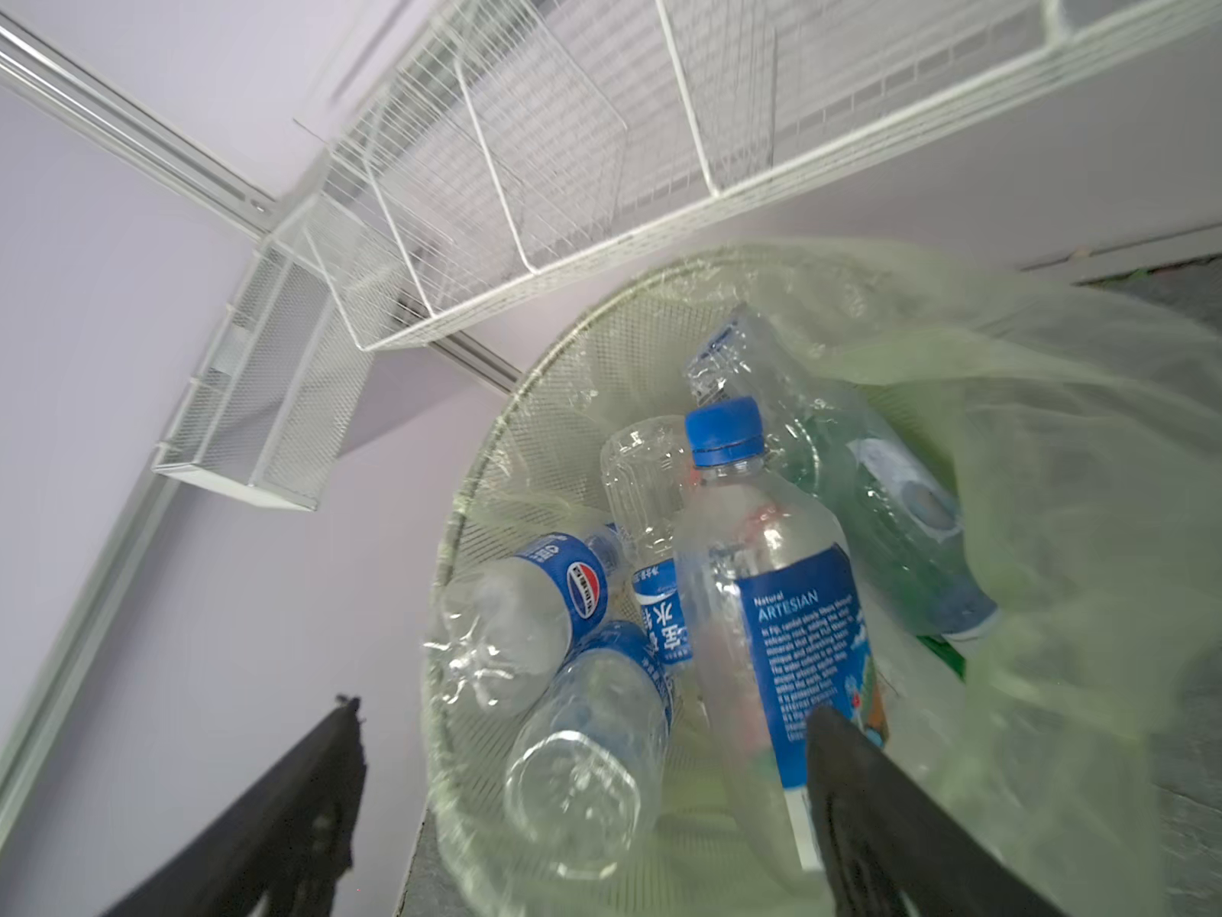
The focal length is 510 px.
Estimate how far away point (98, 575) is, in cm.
47.1
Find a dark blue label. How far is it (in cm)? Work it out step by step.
Position in the image: (800, 603)
Edges: (757, 680), (870, 654)
Apparent span = sqrt((870 - 757)**2 + (680 - 654)**2) = 116 px
True span ~ 4.3 cm
Distance = focal length * true span / apparent span = 510 * 4.3 / 116 = 18.9 cm
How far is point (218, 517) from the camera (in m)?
0.546
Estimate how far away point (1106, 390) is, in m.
0.123
